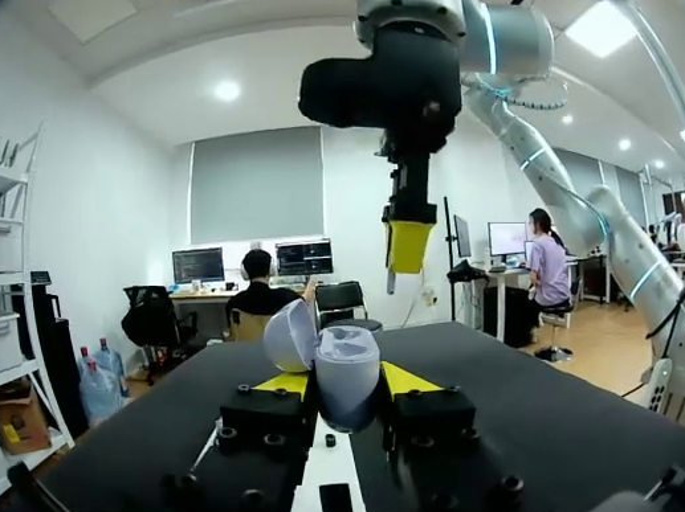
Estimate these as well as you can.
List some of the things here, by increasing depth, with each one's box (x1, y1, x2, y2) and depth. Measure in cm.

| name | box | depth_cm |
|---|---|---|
| black office chair | [534, 279, 579, 363] | 162.0 |
| black office chair | [121, 286, 197, 385] | 163.7 |
| black office chair | [315, 280, 383, 332] | 166.8 |
| computer monitor | [453, 216, 472, 258] | 231.2 |
| computer monitor | [488, 222, 526, 257] | 252.5 |
| computer monitor | [172, 247, 225, 284] | 256.8 |
| computer monitor | [276, 239, 334, 277] | 276.6 |

